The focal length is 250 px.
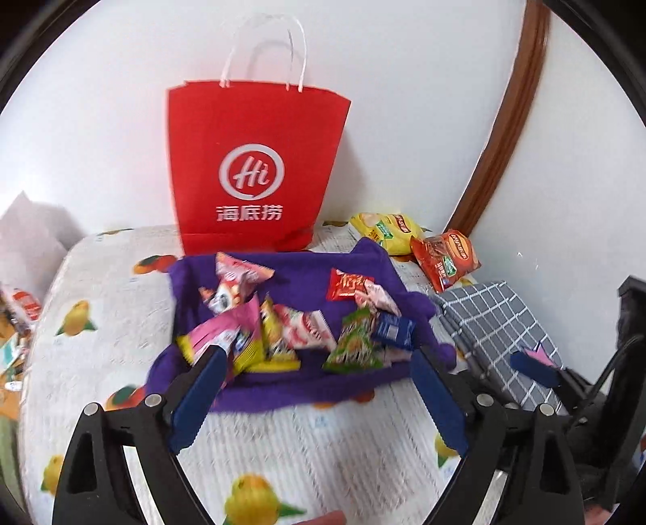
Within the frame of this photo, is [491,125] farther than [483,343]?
Yes

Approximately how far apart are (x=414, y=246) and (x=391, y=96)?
0.999 ft

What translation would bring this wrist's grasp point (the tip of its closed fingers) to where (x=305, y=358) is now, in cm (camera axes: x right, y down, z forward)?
(-1.6, 5.9, 16.0)

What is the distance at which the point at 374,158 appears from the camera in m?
0.46

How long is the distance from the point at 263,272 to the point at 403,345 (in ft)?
0.64

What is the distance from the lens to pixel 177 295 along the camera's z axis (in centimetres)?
27.6

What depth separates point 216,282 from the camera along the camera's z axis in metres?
0.34

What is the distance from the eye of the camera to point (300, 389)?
0.753 feet

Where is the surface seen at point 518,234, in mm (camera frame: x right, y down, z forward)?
(518, -119, 483)

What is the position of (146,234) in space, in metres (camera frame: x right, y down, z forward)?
(-0.336, -0.090, 0.395)

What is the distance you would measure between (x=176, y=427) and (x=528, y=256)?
28.03 inches

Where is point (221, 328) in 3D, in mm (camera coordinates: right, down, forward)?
(-89, 44, 214)

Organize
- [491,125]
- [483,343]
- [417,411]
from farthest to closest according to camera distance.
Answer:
1. [491,125]
2. [483,343]
3. [417,411]

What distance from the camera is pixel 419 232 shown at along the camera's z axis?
1.698ft

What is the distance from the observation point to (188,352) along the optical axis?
0.24 m

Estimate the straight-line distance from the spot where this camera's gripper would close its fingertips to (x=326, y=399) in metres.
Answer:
0.15

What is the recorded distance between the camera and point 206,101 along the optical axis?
205 mm

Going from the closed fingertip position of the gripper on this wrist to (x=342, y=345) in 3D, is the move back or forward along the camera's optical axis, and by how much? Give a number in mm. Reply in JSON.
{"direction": "forward", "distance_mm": 144}

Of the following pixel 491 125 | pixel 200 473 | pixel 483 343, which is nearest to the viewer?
pixel 200 473

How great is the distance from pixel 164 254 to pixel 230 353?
27.6 centimetres

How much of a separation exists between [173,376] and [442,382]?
9.24 inches

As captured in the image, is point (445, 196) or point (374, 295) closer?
point (374, 295)

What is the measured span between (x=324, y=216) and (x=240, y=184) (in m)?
0.26

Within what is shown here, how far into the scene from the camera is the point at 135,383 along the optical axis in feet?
0.69

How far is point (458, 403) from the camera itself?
68 millimetres

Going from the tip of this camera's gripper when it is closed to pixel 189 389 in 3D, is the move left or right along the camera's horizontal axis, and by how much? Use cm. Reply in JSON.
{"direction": "left", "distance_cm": 4.7}

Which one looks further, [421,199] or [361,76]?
[421,199]
